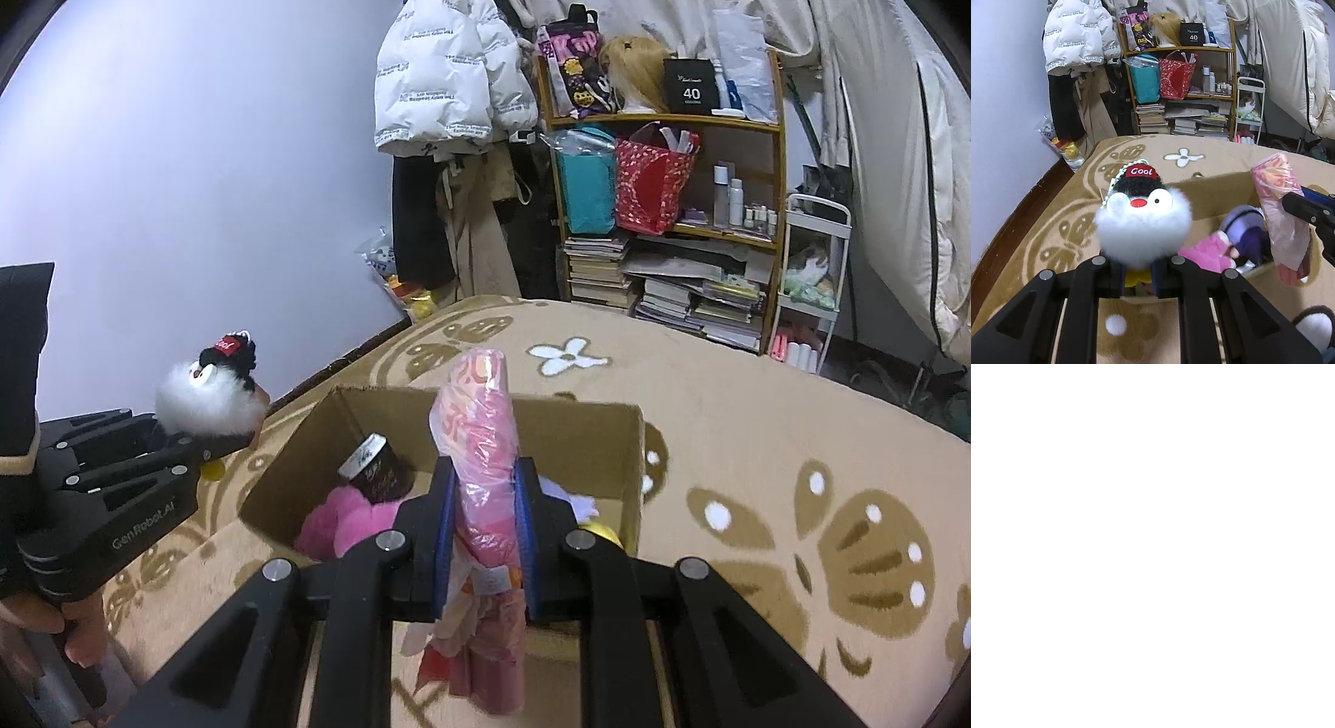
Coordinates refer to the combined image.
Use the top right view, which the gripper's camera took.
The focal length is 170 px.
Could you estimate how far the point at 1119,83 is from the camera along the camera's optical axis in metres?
1.075

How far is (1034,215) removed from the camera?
3.257 ft

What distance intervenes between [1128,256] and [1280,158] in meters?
0.157

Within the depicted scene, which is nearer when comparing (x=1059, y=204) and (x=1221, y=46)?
(x=1059, y=204)

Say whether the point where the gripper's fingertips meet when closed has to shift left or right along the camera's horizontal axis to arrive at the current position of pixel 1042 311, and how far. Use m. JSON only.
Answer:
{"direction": "left", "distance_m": 0.026}

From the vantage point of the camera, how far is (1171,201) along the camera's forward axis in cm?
9.1

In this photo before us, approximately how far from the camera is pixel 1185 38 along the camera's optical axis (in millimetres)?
756

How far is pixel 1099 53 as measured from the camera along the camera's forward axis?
0.644 meters

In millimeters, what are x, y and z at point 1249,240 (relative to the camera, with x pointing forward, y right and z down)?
(175, 117, 69)

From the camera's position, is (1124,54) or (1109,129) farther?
(1109,129)

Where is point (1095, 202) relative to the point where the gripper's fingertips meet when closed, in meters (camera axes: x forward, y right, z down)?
(0.261, -0.122, 0.013)

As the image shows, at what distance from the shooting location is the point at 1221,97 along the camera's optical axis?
948mm

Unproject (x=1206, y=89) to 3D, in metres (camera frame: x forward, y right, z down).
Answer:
(1.000, 0.368, -0.614)

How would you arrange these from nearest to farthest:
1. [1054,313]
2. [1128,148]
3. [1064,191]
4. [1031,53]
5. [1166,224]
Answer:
[1054,313], [1166,224], [1064,191], [1128,148], [1031,53]

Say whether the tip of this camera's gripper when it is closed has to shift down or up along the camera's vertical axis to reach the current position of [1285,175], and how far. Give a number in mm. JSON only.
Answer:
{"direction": "up", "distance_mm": 42}

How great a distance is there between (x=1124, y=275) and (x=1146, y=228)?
25 mm

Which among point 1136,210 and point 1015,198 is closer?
point 1136,210

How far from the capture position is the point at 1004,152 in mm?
729

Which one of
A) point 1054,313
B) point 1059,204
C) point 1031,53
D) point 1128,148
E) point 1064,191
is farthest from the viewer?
point 1031,53

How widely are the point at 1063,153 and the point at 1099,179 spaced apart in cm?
82.7

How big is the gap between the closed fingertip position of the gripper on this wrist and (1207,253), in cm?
10.0

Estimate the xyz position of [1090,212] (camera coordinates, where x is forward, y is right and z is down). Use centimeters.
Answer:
(37.0, -14.2, 6.9)

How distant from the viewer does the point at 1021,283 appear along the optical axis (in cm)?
22.9

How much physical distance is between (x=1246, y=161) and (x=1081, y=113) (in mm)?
980

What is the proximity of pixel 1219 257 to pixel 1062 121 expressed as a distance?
3.535 ft

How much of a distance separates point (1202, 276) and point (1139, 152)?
1.585 feet

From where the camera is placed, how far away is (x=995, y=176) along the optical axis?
68.9 cm
